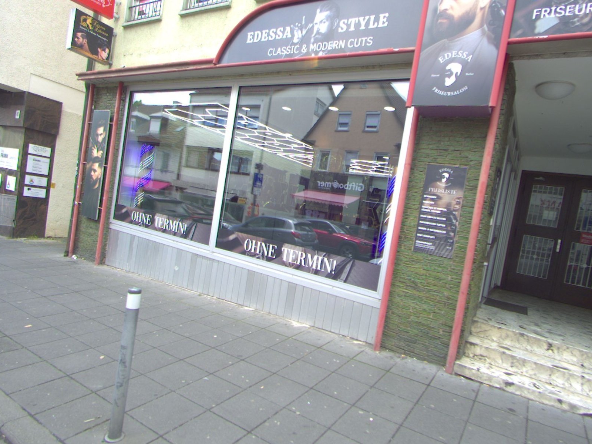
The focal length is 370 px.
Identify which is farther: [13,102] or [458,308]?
[13,102]

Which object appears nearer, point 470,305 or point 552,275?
point 470,305

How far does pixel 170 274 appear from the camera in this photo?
6290mm

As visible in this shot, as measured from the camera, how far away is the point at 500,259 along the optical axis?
649cm

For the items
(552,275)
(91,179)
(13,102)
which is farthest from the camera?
(13,102)

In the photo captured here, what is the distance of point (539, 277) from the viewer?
6.89 m

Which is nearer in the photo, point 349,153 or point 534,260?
point 534,260

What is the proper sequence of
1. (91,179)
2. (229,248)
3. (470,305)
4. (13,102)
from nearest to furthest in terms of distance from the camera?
(470,305), (229,248), (91,179), (13,102)

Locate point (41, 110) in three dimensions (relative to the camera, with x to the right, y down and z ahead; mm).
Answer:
(-6656, -2796, 9975)

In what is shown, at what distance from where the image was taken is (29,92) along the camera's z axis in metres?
9.78

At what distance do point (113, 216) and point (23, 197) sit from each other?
4.42 m

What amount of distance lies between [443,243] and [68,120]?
35.6 feet

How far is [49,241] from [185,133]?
466 centimetres

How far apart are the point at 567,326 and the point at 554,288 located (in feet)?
8.50

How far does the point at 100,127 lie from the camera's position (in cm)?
751

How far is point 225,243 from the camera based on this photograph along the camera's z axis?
18.7 ft

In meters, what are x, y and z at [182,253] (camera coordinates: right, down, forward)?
(-1.89, 0.50, 6.16)

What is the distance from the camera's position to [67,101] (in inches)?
415

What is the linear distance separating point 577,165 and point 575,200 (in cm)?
64

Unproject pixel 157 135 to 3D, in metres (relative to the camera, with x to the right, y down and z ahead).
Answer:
(-2.92, -1.74, 7.91)

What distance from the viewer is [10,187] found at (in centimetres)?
1009

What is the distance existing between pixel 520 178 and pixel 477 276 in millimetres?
4645

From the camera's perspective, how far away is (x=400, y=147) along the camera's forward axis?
4065 millimetres
